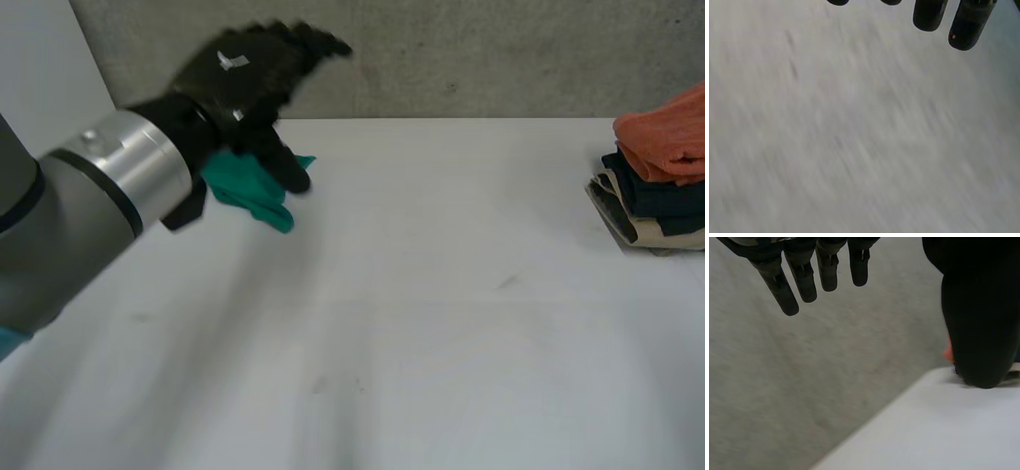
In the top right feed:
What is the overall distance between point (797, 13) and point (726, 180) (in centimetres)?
39.0

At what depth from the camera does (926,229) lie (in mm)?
748

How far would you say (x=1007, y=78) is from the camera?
1.079 meters

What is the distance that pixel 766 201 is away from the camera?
0.568 metres

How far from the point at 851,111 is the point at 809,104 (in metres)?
0.099

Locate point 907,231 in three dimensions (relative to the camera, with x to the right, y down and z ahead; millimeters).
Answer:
(92, 249, 719)

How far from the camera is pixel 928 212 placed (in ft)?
2.507

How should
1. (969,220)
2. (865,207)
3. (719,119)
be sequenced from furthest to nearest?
(969,220), (865,207), (719,119)

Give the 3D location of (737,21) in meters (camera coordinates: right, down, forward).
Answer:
(-0.251, -0.190, 0.629)

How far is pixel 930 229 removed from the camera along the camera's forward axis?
0.754 metres

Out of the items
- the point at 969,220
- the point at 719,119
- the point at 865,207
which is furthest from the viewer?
the point at 969,220

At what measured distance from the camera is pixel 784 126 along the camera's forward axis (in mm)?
627

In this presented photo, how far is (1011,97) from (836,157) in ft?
2.135

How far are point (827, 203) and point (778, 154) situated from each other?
0.441ft

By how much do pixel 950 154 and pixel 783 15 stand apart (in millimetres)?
522

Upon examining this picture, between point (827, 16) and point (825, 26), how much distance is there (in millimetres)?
25

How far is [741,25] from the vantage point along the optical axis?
2.076 feet

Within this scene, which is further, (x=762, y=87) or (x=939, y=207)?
(x=939, y=207)

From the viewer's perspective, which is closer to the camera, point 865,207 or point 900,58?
point 865,207

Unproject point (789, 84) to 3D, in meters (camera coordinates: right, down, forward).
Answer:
(-0.153, -0.065, 0.658)

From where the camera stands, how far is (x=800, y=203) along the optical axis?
23.75 inches

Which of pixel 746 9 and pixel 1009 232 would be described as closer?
pixel 746 9

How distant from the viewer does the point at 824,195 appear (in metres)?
0.634
